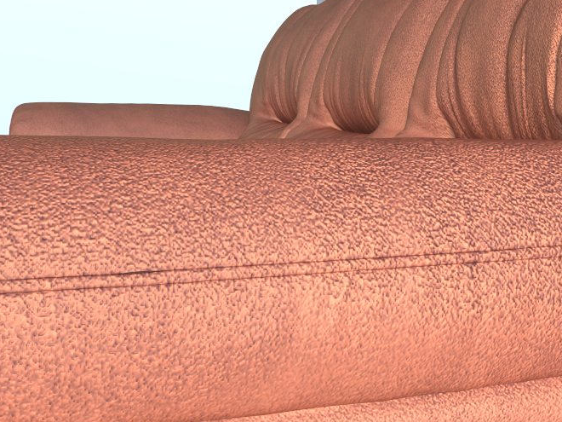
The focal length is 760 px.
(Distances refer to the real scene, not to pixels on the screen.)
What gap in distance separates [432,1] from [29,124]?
1328 mm

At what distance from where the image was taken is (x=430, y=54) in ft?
3.81

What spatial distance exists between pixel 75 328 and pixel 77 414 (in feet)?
0.15

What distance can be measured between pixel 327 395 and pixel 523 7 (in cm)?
71

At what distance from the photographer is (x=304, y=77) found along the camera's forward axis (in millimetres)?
1808

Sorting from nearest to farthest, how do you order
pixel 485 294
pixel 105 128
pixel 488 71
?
pixel 485 294
pixel 488 71
pixel 105 128

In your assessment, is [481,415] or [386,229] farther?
[481,415]

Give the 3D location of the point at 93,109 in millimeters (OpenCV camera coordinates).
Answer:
(-558, -302, 2274)

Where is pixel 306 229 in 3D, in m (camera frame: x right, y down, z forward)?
(0.01, 0.01, 0.37)

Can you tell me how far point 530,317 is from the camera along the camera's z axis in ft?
1.32

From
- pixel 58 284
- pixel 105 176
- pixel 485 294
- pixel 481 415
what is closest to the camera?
pixel 58 284

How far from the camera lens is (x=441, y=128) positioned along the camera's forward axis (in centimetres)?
115

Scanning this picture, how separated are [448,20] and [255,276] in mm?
892

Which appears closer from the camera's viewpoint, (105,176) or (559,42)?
(105,176)

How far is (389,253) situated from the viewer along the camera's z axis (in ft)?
1.23

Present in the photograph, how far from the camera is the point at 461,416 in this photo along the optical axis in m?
0.43

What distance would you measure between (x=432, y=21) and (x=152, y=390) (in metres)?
1.03

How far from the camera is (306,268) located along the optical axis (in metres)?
0.36

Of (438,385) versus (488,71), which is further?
(488,71)

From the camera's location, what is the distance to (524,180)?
415 millimetres

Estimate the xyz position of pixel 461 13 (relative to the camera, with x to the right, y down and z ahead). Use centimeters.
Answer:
(27, -30, 111)

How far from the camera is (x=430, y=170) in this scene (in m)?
0.41

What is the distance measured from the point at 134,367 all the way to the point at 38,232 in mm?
74
